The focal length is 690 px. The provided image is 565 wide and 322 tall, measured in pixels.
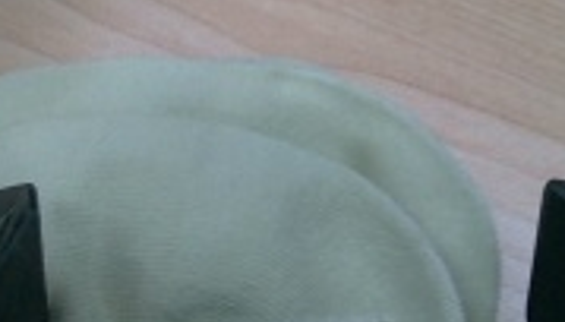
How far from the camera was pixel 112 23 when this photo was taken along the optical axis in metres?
0.158

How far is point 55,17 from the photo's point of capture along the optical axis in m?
0.157

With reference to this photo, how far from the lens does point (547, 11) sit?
0.554ft

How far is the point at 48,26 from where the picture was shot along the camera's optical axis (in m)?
0.156

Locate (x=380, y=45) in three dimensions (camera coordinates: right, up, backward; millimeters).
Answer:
(22, 26, -160)

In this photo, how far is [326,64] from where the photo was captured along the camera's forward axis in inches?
6.18

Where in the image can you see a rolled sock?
(257, 317)

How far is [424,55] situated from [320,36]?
24mm

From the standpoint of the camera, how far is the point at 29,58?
0.151 m

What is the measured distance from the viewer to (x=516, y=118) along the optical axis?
154 mm

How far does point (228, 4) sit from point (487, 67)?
2.41 inches

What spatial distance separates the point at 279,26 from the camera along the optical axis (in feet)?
0.527

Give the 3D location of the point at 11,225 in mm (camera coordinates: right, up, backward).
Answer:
(-31, -7, -77)
